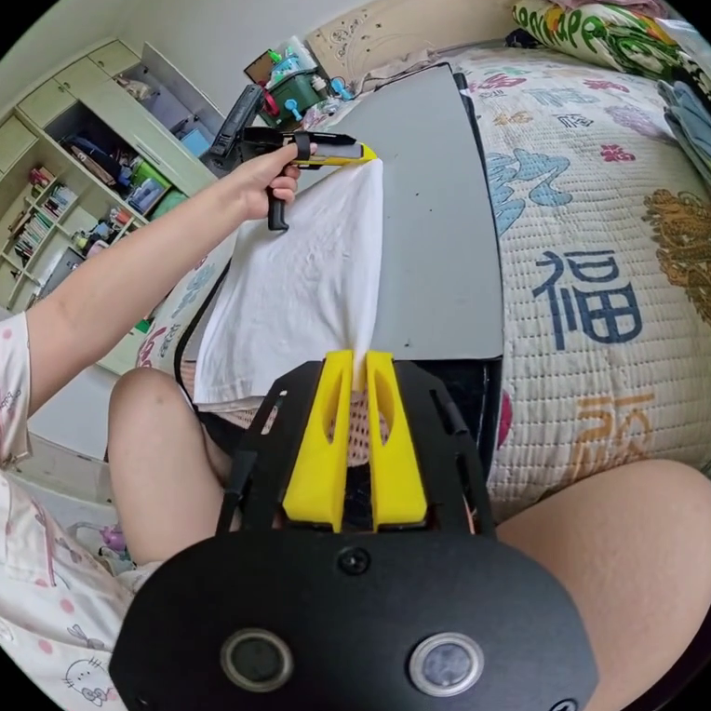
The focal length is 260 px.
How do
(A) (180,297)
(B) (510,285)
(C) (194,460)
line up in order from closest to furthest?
(B) (510,285) < (C) (194,460) < (A) (180,297)

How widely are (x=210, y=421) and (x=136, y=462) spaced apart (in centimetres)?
18.7

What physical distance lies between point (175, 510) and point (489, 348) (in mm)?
595

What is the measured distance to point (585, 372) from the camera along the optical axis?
180 mm

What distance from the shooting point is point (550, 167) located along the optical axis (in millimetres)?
284

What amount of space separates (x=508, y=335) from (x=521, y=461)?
116mm

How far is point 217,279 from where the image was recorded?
0.71 m

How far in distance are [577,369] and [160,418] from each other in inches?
26.87

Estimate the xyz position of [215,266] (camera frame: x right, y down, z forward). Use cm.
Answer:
(-50.4, -32.1, 84.5)

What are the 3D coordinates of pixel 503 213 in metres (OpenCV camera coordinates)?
(0.199, -0.192, 0.293)

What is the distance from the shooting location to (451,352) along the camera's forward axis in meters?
0.23

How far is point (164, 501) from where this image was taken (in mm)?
389

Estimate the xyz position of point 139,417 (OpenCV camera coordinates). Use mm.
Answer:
(-456, 127, 436)

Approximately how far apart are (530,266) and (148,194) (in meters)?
4.10

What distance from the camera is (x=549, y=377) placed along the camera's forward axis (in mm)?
197

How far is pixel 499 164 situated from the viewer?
1.104 ft

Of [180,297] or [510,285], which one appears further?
[180,297]

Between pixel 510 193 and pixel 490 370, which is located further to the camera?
pixel 510 193

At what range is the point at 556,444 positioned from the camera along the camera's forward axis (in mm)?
179

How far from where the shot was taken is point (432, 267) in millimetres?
283

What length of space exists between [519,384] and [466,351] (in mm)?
58

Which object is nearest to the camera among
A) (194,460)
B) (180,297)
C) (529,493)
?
(529,493)

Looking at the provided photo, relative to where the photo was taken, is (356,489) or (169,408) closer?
(356,489)
